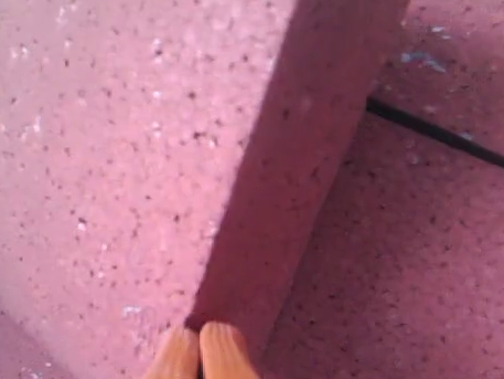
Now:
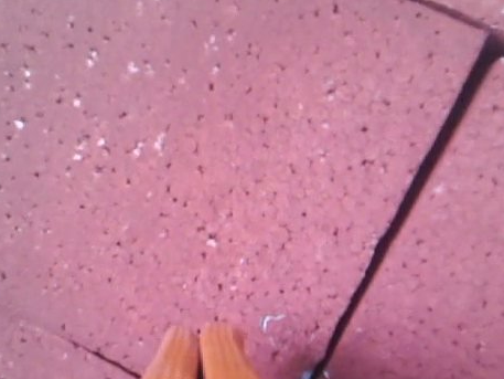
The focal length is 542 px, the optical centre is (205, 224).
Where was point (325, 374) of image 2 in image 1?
hidden
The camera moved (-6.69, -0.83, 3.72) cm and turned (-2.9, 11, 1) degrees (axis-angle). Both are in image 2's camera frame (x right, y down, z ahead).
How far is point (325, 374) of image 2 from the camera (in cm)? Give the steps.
Same point in image 1: hidden, so can't triangulate
Depth: about 14.7 cm
